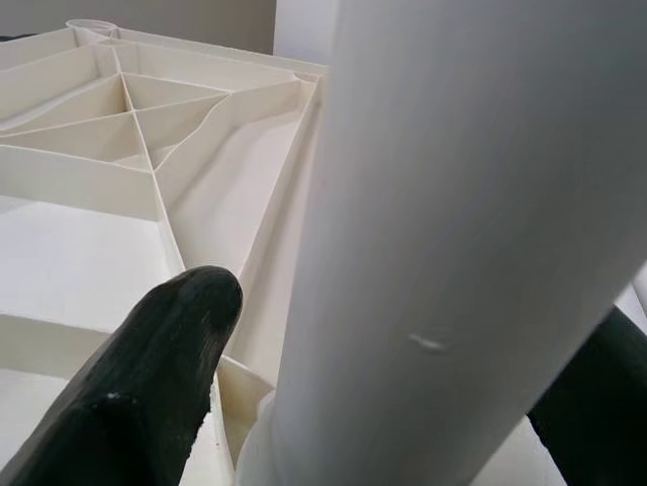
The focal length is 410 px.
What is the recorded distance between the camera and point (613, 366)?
6.2 cm

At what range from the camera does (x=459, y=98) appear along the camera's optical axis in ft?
0.143

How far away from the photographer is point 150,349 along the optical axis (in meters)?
0.062

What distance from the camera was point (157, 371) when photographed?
0.060 meters

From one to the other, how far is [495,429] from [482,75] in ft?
0.184

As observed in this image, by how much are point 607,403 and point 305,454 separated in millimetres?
49

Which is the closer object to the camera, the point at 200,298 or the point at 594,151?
the point at 594,151

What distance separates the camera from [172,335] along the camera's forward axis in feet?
0.214

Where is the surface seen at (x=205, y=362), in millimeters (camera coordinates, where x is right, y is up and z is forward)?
(-21, -22, 72)

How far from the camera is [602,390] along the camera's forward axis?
63mm

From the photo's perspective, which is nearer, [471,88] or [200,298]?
[471,88]

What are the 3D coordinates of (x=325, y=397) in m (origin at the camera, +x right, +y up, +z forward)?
(0.000, -0.026, 0.065)

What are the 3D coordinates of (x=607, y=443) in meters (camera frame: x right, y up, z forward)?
(0.043, -0.031, 0.061)

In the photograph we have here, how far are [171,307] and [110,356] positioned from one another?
0.012 m

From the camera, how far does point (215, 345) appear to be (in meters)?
0.077

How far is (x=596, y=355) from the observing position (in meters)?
0.064

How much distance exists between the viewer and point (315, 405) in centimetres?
6.8

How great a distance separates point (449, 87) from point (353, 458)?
0.187 ft
